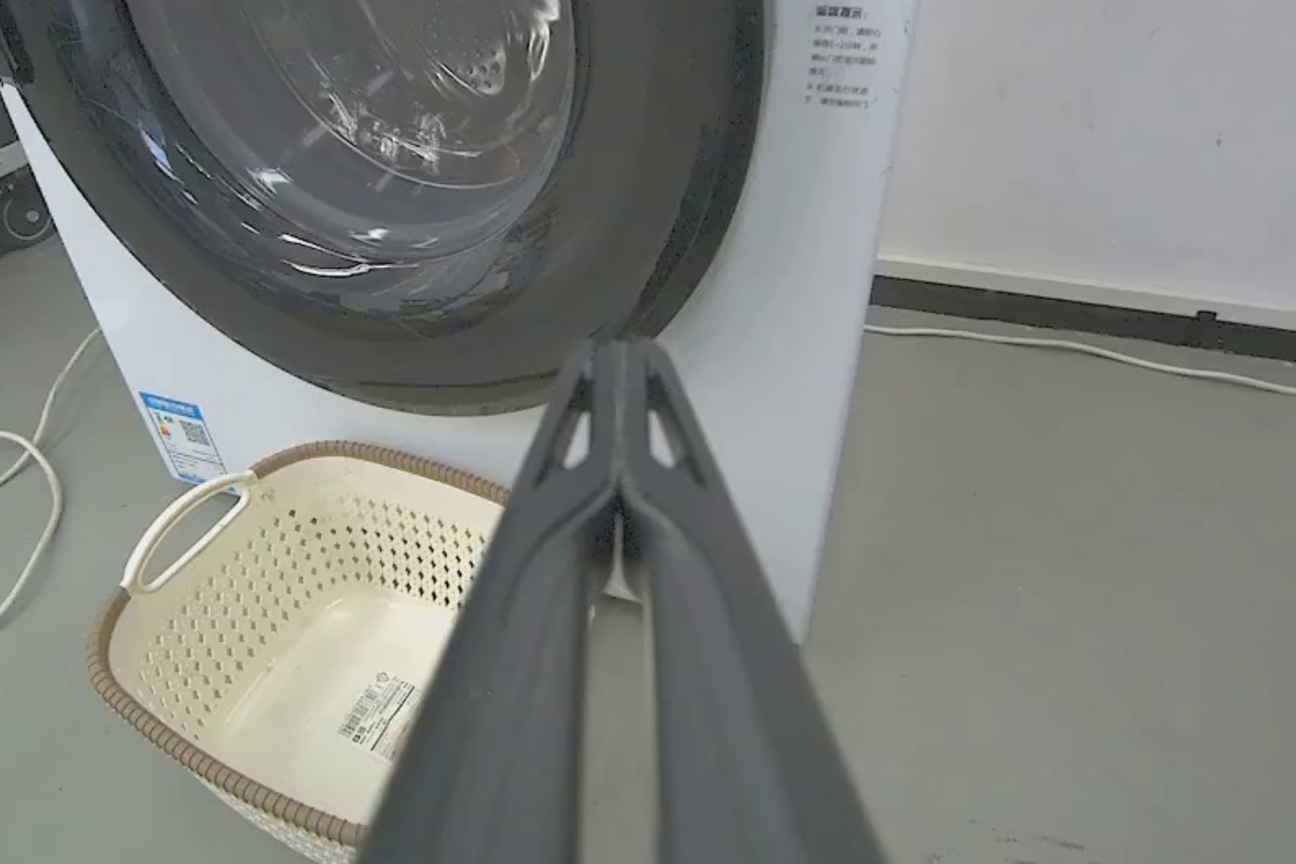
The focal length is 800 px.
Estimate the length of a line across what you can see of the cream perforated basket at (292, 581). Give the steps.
Physical span ~ 25.8 cm
Edge pixels: (207, 784), (352, 443)
Span in pixels = sqrt((352 - 207)**2 + (784 - 443)**2) = 371 px
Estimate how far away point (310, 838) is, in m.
0.431
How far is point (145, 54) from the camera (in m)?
0.512
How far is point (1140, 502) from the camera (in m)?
0.742
